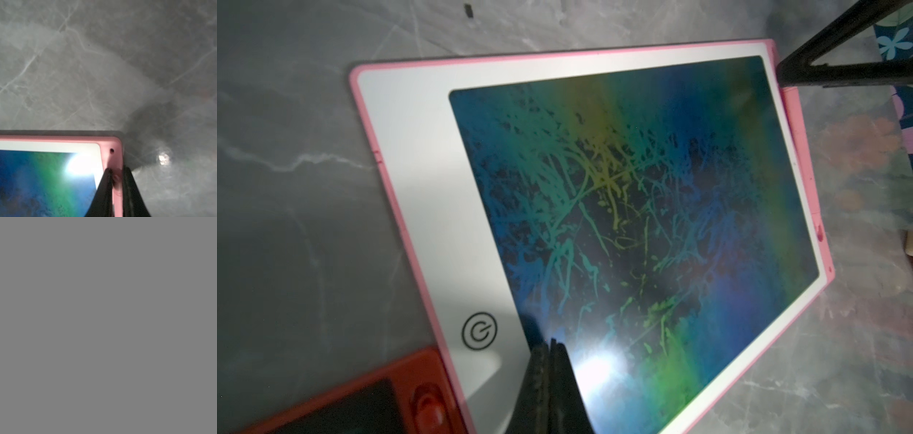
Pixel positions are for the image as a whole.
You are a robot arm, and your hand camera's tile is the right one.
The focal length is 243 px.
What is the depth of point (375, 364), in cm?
7.6
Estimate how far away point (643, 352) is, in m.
0.113
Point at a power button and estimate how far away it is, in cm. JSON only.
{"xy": [479, 330], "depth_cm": 8.6}
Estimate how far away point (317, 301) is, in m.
0.072
